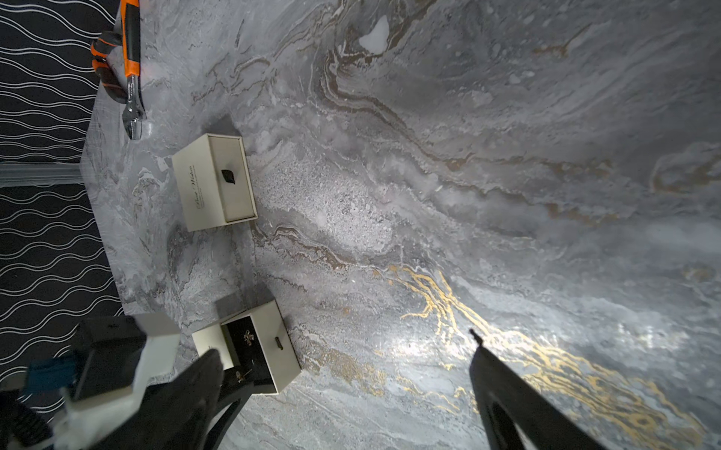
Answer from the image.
Lateral offset, tool tip to the box @ (208,164)?
A. right by 5.1 inches
B. left by 5.1 inches
=> B
How far forward is the box @ (208,164), measured from the fingertips along where the gripper points?
A. 6.4 inches
B. 4.3 inches
C. 9.6 inches
D. 14.3 inches
=> A
